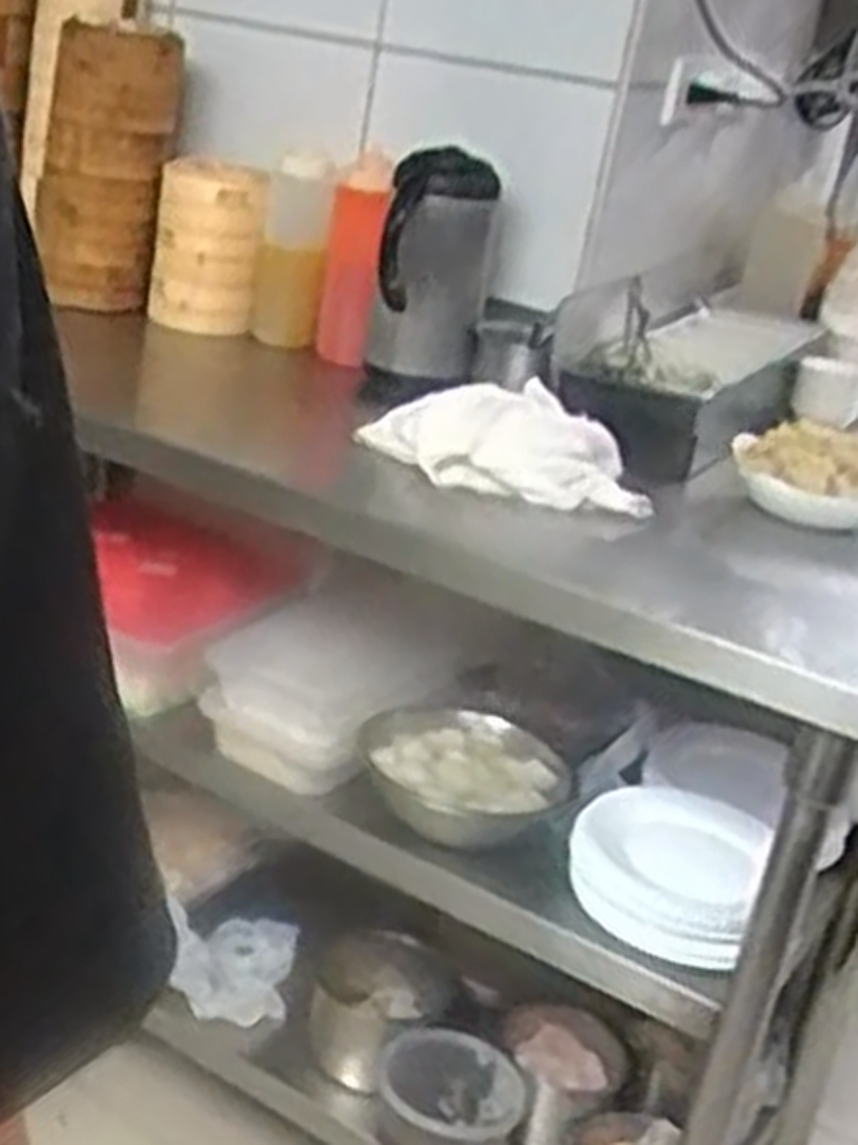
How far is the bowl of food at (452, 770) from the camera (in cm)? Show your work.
Edges: (368, 776), (572, 776)
True size ≈ 20.4 cm
Apparent size = 572 − 368 = 204 px
Focal length ≈ 1530 px
Distance from the camera = focal length × true size / apparent size = 1530 × 20.4 / 204 = 153.0 cm
